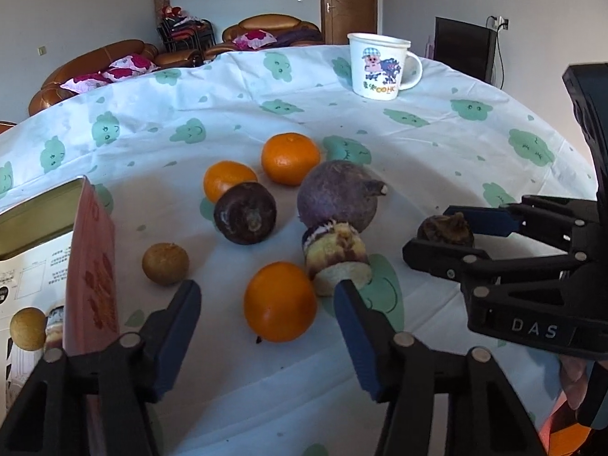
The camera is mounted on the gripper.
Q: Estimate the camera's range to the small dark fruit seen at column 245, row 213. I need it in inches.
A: Around 6.5 in
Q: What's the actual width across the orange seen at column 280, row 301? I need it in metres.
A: Around 0.033 m
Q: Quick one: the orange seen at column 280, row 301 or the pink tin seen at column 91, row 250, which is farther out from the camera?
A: The pink tin
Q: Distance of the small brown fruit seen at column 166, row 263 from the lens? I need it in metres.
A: Around 0.146 m
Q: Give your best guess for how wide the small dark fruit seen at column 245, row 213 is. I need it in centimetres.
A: Around 3.8 cm
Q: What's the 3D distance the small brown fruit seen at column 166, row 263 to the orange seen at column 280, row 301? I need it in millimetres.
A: Around 70 mm
